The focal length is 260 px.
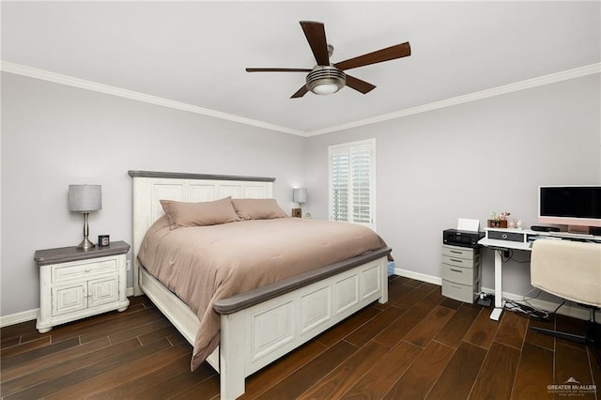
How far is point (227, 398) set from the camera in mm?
1626

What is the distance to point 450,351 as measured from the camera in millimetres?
2160

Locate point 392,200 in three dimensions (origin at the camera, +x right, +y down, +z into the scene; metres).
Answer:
(1.52, 0.01, 4.19)

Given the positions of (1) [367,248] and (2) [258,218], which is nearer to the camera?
(1) [367,248]

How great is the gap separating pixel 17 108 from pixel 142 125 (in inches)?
44.0

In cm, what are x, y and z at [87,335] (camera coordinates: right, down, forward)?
(-199, 127, 239)

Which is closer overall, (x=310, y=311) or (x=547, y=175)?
(x=310, y=311)

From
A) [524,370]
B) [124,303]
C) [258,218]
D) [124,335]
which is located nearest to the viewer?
[524,370]

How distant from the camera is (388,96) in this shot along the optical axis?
134 inches

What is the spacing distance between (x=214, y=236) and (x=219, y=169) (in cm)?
204

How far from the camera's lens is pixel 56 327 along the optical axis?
2.53 metres

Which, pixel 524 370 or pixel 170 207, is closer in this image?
pixel 524 370

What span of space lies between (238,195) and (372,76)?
271 cm

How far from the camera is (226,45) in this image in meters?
2.26

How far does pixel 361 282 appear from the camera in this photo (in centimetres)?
275

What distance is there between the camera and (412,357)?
2.09 m

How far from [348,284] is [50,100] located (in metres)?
3.77

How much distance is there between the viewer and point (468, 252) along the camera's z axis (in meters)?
3.12

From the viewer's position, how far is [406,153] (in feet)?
13.2

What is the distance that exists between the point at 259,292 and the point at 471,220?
301 cm

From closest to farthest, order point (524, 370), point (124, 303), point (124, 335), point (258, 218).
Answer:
point (524, 370) → point (124, 335) → point (124, 303) → point (258, 218)

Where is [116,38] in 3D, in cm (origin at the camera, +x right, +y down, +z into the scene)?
(-155, -137, 216)

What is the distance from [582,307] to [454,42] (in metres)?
2.91
